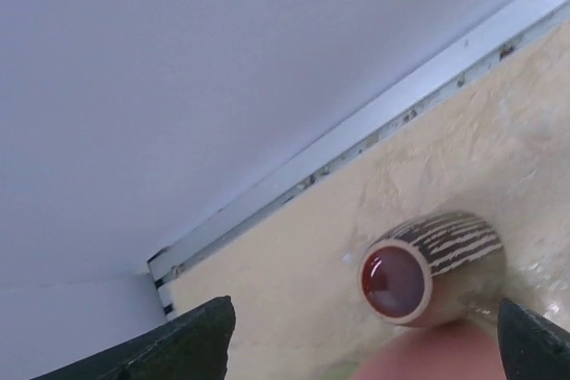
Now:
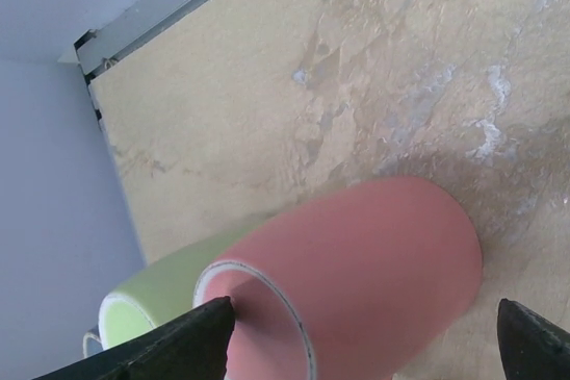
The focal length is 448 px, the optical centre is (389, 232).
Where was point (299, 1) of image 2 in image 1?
[340, 209]
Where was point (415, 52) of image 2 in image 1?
hidden
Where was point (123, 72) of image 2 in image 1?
[195, 274]
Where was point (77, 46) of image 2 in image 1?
[150, 260]
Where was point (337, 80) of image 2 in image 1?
hidden
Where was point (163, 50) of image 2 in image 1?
[232, 254]
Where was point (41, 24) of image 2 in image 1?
[132, 250]
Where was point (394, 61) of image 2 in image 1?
hidden
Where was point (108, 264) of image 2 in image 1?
out of view
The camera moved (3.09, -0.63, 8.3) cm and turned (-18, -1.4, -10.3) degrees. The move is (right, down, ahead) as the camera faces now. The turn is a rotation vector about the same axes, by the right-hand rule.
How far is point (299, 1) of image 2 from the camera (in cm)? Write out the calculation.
Same point in image 1: (340, 209)
Lens distortion: small
Without the rotation = (340, 209) rotated by (18, 1.4, 10.3) degrees = (367, 53)
Shift in x = 367 − 299 = 68 px
Pixels from centre = 367 − 389 = -22 px
Depth = (focal length × move right − pixels from centre × move ahead) / shift = (448 × 3.09 − (-22) × 8.3) / 68 = (1384.32 − (-182.6)) / 68 = 1566.92 / 68 = 23.0 cm
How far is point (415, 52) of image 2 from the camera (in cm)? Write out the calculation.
Same point in image 1: hidden, so can't triangulate
Depth ≈ 20.0 cm
